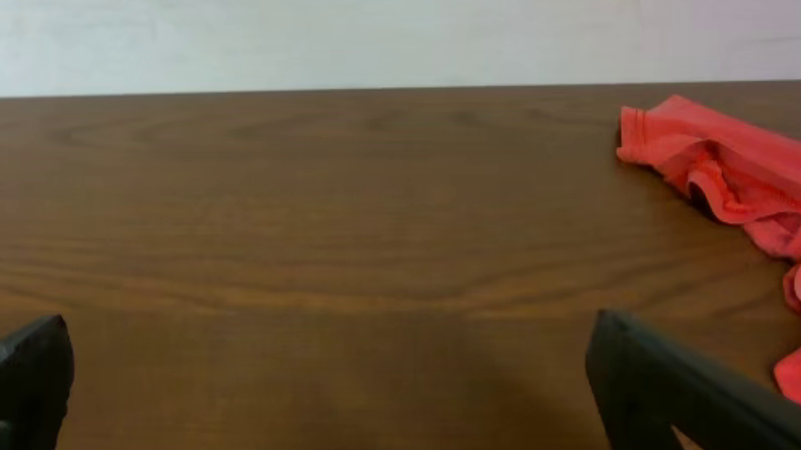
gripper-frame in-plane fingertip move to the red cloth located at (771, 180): Right by 307 millimeters, down by 88 millimeters.
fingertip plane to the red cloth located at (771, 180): 254 millimeters.
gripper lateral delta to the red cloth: Right by 307 millimeters.
